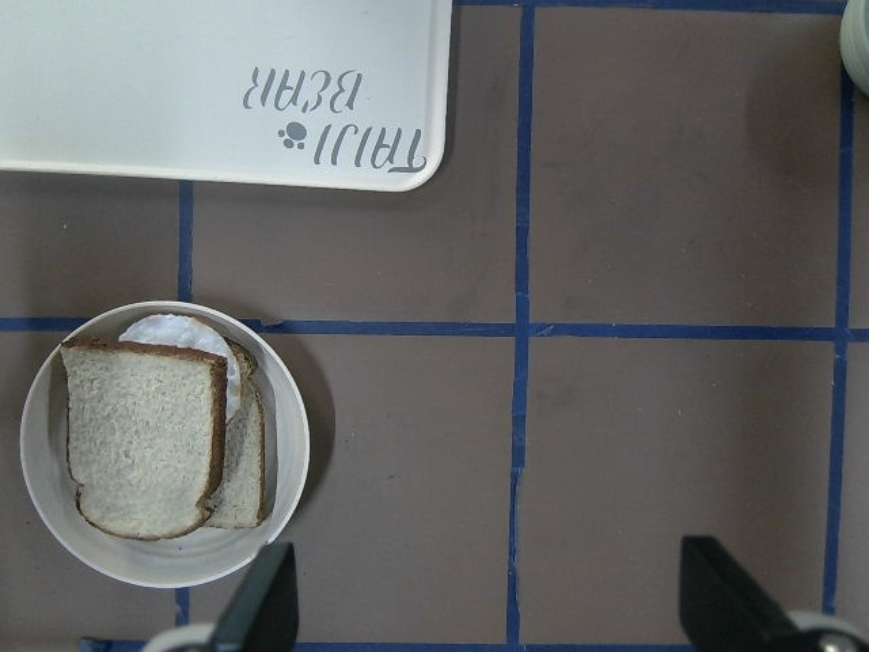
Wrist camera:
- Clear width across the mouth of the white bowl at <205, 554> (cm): 19.2
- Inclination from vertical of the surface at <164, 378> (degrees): 74
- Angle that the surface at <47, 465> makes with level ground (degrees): 55
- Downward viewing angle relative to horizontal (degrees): 88
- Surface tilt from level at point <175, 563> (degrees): 39
